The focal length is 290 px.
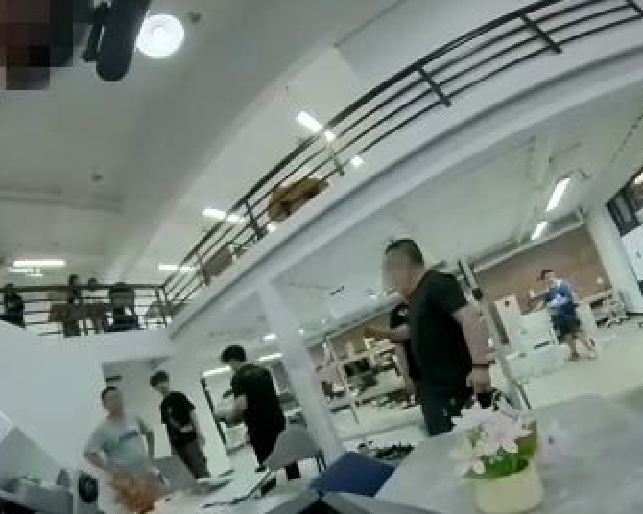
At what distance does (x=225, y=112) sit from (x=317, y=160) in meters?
1.69

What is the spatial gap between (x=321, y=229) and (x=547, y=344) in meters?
4.40

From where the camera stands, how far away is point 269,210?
4.06m

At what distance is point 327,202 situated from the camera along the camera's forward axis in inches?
122.86

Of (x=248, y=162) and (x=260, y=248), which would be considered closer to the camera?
(x=260, y=248)

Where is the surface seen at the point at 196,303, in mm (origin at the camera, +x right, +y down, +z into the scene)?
(-1921, 647, 4237)

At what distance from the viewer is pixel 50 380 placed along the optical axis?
74.47 inches

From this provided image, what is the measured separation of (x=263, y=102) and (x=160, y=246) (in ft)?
12.62

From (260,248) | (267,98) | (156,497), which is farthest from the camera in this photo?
(267,98)

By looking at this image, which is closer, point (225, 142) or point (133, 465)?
point (133, 465)

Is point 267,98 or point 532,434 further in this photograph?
point 267,98

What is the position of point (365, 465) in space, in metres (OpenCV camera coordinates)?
(0.144, 0.633, 0.731)

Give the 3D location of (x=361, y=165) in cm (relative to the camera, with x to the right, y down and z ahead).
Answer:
(39.4, -91.7, 298.5)

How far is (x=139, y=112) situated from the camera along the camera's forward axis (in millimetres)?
3972

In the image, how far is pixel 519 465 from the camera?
329 millimetres

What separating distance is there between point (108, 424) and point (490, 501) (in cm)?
280.2

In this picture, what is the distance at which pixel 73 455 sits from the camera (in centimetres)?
164.1

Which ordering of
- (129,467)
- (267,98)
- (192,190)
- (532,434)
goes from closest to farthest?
(532,434)
(129,467)
(267,98)
(192,190)

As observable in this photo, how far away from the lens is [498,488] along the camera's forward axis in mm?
331

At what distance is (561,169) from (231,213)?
15.721 feet

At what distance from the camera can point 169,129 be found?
170.66 inches

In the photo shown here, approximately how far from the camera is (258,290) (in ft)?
11.88

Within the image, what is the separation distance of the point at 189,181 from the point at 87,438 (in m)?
4.23
